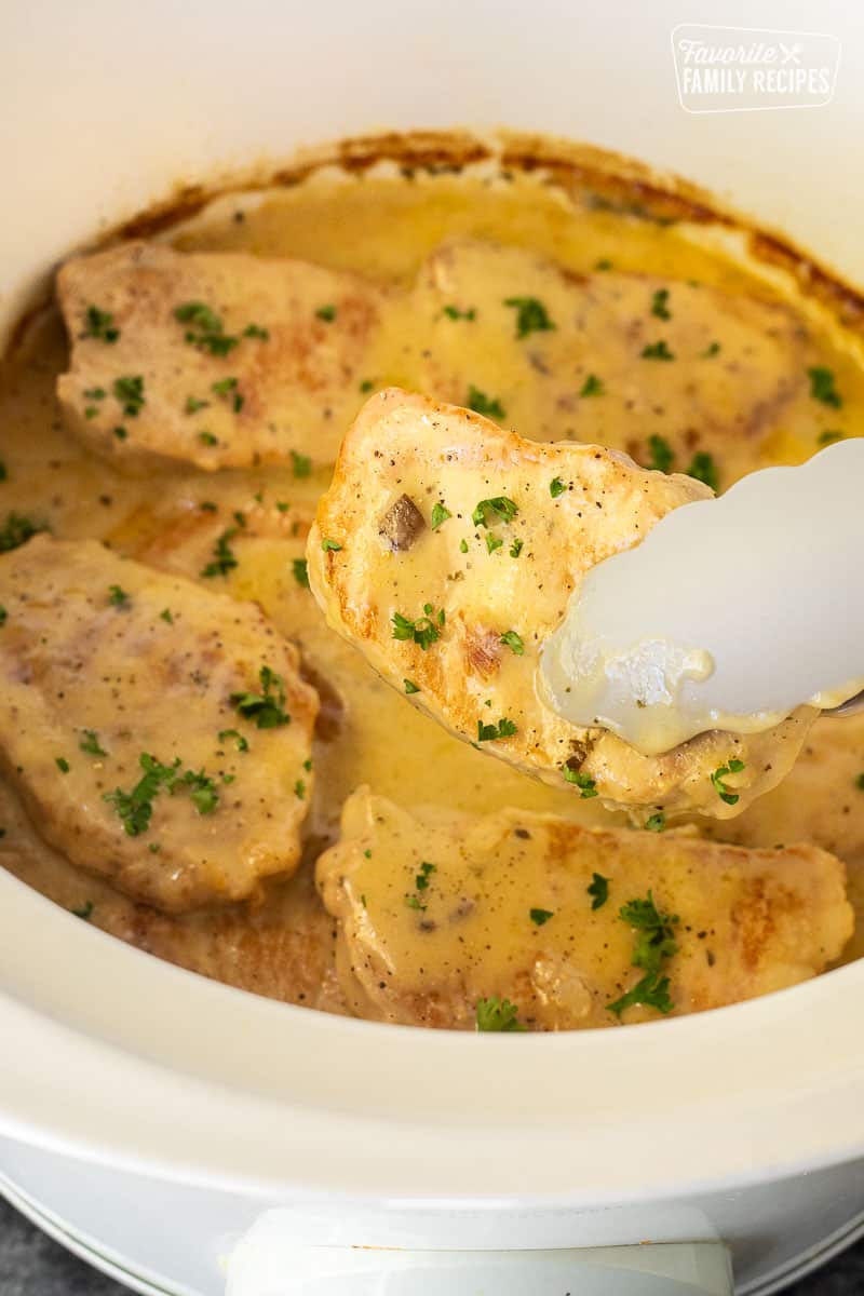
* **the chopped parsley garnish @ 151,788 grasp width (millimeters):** 14
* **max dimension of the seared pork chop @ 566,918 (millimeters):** 98
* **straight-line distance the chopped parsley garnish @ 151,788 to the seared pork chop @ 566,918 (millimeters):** 82
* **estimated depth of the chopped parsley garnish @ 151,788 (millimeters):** 406
